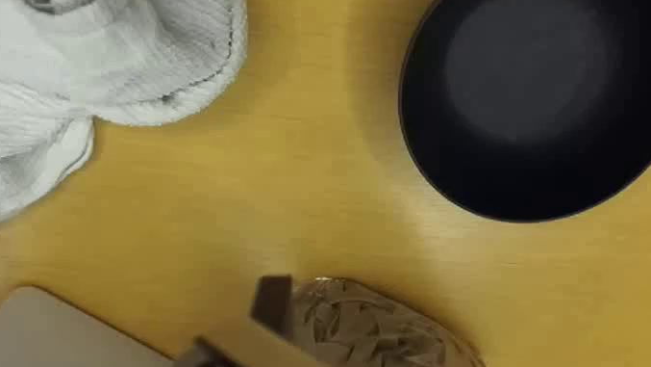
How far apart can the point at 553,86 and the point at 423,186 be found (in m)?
0.112

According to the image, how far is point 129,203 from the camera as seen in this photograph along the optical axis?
0.506 metres

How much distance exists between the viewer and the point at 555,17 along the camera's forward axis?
1.458 ft

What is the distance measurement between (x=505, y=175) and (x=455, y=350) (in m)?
0.131

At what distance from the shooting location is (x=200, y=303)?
54.5 cm

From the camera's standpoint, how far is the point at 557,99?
1.533 ft

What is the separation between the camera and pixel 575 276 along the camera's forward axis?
543 mm

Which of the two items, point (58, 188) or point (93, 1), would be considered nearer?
point (93, 1)

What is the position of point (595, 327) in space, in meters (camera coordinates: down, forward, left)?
(0.117, 0.564, -0.220)

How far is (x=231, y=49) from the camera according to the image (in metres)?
0.421

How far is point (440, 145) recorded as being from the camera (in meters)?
0.454

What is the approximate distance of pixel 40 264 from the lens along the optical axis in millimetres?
528

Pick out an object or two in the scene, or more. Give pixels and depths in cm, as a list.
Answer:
- counter [327,189]: 50.5 cm

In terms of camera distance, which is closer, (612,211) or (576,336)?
(612,211)

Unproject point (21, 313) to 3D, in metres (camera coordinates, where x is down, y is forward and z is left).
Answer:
(0.091, 0.498, 0.212)

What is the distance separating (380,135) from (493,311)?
0.179m

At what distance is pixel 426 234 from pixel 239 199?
0.459ft

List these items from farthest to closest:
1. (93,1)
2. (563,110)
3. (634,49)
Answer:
1. (563,110)
2. (634,49)
3. (93,1)
